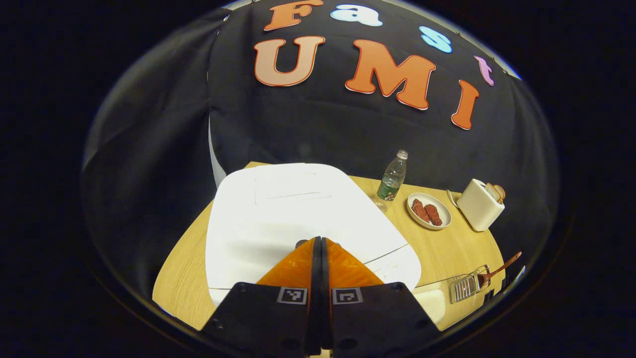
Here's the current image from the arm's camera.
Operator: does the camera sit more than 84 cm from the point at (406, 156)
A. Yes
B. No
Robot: B. No
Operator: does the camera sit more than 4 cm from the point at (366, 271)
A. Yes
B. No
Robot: A. Yes
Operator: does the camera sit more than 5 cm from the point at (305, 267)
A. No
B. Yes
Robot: B. Yes
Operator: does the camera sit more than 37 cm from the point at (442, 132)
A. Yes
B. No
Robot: A. Yes
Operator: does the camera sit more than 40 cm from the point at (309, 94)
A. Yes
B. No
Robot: A. Yes
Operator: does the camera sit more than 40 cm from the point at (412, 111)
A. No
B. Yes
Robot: B. Yes
